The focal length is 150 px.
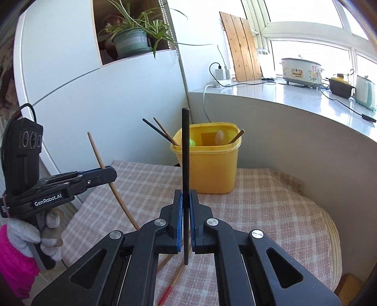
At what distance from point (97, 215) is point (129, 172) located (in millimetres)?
193

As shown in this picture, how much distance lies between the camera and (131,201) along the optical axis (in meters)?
0.365

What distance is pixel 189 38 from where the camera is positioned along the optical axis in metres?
0.471

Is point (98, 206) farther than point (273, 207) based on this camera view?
Yes

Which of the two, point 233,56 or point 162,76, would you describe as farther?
point 233,56

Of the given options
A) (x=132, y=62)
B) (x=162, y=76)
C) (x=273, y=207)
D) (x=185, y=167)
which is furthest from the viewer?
(x=162, y=76)

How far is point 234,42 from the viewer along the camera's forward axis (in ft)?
1.884

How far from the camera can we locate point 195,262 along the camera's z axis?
8.33 inches

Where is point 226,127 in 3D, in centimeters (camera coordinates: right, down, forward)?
(9.8, -6.9, 33.4)

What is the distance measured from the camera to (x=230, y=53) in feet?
1.962

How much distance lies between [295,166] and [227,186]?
0.672 feet

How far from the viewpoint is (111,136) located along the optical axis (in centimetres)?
49.3

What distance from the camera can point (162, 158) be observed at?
2.157 ft

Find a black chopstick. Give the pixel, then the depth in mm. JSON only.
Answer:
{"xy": [185, 146], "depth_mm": 94}

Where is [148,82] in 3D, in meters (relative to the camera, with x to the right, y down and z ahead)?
(-0.142, -0.282, 0.486)

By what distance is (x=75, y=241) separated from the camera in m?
0.256

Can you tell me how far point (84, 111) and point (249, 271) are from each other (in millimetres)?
563
